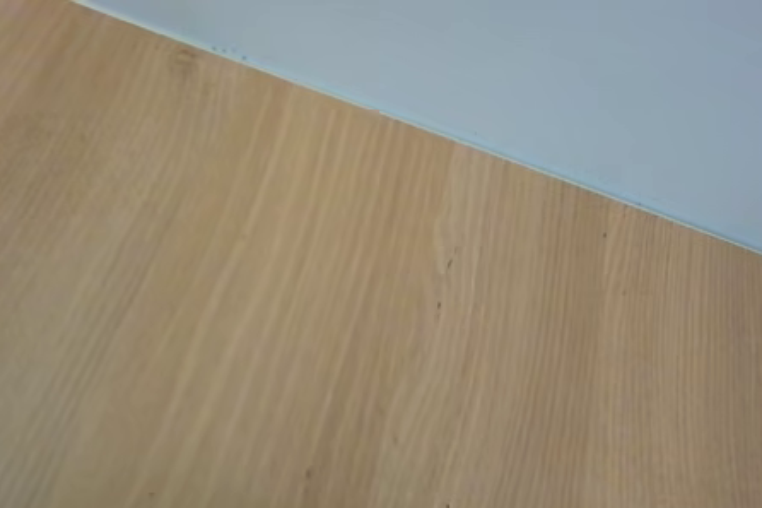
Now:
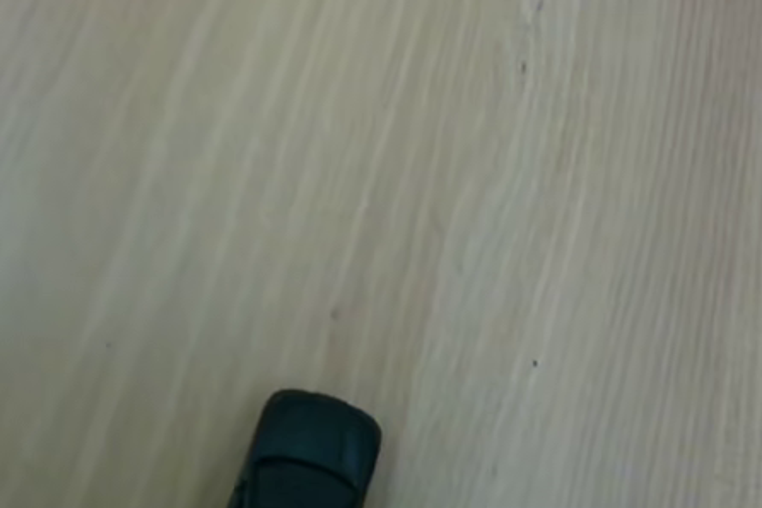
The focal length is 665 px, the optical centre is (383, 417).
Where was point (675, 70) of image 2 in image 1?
[543, 305]
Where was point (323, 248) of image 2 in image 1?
[301, 428]
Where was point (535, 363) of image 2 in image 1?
[448, 507]
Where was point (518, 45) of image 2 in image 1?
[435, 290]
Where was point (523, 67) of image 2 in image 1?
[439, 304]
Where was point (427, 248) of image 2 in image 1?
[373, 428]
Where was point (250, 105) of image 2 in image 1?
[253, 331]
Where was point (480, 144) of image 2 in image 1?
[410, 356]
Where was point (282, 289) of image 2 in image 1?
[273, 456]
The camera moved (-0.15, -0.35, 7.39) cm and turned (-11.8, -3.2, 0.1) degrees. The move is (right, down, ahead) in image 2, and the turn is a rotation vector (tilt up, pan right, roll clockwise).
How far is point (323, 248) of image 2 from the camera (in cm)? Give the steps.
Same point in image 1: (301, 428)
Lens distortion: small
With the camera's turn undone = (301, 428) rotated by (11.8, 3.2, -0.1) degrees = (337, 290)
Parallax in y = 290 - 248 = 42 px
Pixels from centre = 290 - 417 = -127 px
Depth = (focal length * move down - pixels from centre * move ahead) / parallax = (665 * (-0.35) - (-127) * 7.39) / 42 = (-232.75 - (-938.53)) / 42 = 705.78 / 42 = 16.8 cm
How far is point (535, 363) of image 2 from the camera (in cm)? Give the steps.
Same point in image 1: (448, 507)
Lens distortion: small
With the camera's turn undone = (448, 507) rotated by (11.8, 3.2, -0.1) degrees = (485, 369)
Parallax in x = 485 - 535 = -50 px
Pixels from centre = 485 - 383 = 102 px
Depth = (focal length * move right - pixels from centre * move ahead) / parallax = (665 * (-0.15) - 102 * 7.39) / (-50) = (-99.75 - 753.78) / (-50) = -853.53 / (-50) = 17.1 cm
